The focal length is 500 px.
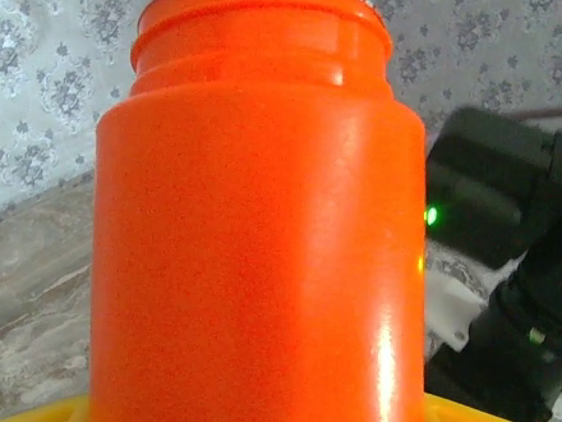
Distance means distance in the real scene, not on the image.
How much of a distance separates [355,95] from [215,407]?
0.042 m

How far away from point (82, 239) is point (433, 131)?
1.593 feet

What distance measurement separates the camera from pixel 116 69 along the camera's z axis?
55.2 centimetres

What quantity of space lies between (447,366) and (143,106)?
0.270 meters

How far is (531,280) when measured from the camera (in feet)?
0.863

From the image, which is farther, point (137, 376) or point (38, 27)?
point (38, 27)

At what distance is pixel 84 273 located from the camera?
46.0cm

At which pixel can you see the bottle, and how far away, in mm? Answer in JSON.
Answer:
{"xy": [257, 261], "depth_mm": 58}

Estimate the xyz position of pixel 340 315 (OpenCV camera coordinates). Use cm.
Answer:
(0.7, 1.3, 6.0)

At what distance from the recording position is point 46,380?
37.2cm

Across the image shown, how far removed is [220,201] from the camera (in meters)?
0.058

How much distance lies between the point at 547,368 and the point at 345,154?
261mm

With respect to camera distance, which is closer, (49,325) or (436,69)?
(49,325)

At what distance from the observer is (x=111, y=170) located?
66 mm

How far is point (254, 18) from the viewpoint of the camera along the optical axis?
6.6 cm

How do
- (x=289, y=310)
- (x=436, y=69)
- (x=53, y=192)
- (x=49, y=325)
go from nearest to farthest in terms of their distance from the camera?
1. (x=289, y=310)
2. (x=49, y=325)
3. (x=53, y=192)
4. (x=436, y=69)

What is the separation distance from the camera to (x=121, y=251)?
6.3cm

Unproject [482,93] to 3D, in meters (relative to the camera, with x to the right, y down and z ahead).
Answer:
(0.250, -0.146, 0.653)
